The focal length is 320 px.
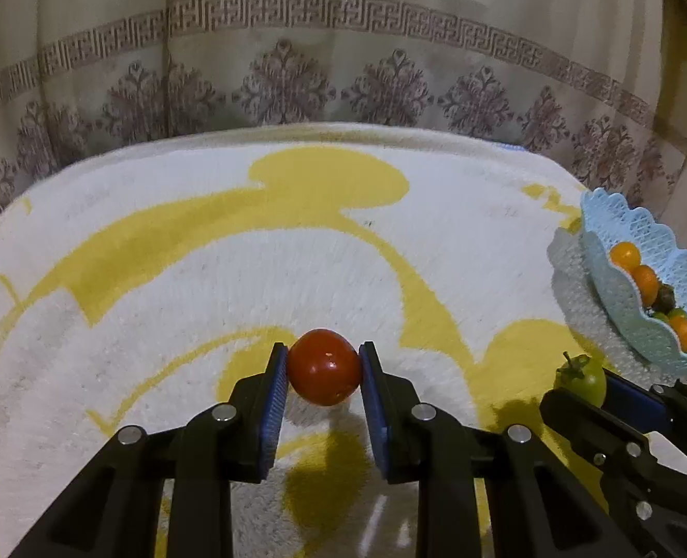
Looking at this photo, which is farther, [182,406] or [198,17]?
[198,17]

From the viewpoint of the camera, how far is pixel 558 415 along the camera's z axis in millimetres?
101

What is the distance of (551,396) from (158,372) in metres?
0.186

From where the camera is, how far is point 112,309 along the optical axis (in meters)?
0.158

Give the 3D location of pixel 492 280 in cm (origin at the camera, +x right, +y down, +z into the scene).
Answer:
(10.8, 0.2, 21.3)

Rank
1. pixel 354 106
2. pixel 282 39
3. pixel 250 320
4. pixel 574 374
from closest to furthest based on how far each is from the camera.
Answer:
pixel 574 374, pixel 250 320, pixel 282 39, pixel 354 106

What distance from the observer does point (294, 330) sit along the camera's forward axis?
173 millimetres

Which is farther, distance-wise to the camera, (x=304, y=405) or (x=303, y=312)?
(x=303, y=312)

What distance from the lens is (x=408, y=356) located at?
0.170m

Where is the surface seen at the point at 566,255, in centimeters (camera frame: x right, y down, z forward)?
(20.0, -1.9, 23.4)

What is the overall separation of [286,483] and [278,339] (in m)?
0.077

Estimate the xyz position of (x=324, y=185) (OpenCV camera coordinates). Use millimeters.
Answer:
(-16, -84, 275)

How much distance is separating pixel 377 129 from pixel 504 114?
0.277 meters

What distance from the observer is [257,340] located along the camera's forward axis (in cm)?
16.6

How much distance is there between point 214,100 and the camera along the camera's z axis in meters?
0.341

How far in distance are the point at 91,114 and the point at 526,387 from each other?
55.9cm

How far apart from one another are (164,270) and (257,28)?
0.322 m

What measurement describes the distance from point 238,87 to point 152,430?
39.2 cm

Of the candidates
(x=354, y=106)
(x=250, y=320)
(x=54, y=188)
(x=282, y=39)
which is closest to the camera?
(x=250, y=320)

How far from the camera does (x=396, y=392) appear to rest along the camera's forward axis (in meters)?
0.093

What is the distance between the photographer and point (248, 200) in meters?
0.245

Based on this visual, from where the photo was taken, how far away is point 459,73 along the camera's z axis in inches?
15.31

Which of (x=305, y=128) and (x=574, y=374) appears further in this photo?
(x=305, y=128)
